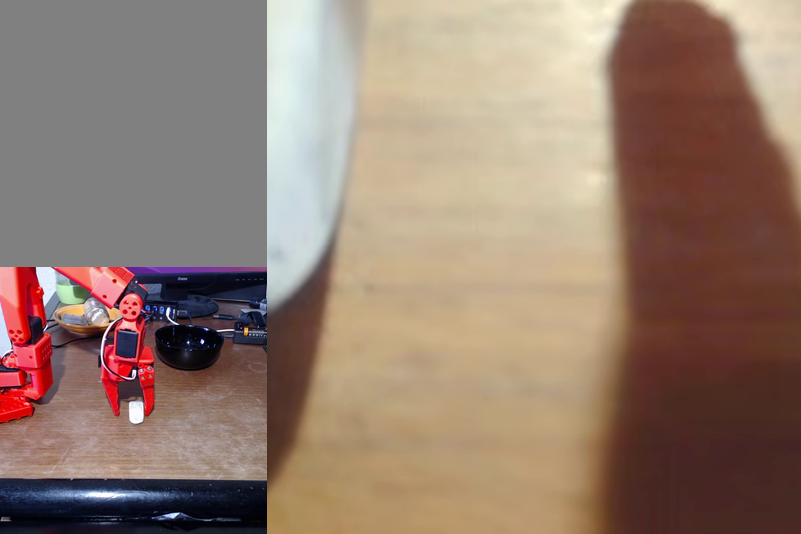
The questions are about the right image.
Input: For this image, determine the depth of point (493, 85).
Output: I'd say 6.5 centimetres.
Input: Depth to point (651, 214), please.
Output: It's about 7.5 centimetres away.
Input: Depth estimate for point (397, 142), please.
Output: Looks like 6.4 centimetres.
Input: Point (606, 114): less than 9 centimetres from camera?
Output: Yep.
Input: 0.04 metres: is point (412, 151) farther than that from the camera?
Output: Yep.
